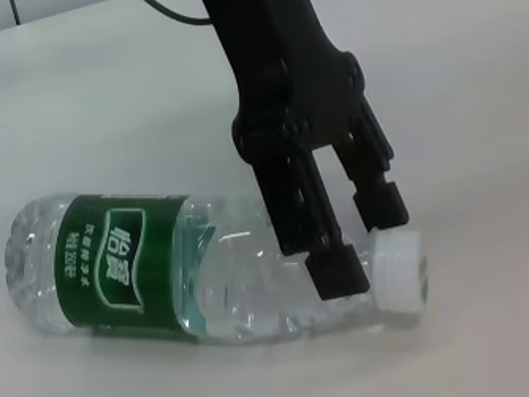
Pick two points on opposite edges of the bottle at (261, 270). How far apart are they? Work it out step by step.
True size ≈ 17.8 cm
Endpoints: (6, 264), (426, 275)
Apparent size = √((426 - 6)² + (275 - 264)²) = 420 px
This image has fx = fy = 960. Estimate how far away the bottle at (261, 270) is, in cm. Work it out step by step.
Distance from the camera = focal length · true size / apparent size = 960 · 17.8 / 420 = 40.7 cm
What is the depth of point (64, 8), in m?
0.912
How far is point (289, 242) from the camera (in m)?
0.346
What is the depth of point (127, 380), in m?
0.403
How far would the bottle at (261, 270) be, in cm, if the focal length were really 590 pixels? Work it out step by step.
Distance from the camera = focal length · true size / apparent size = 590 · 17.8 / 420 = 25.0 cm
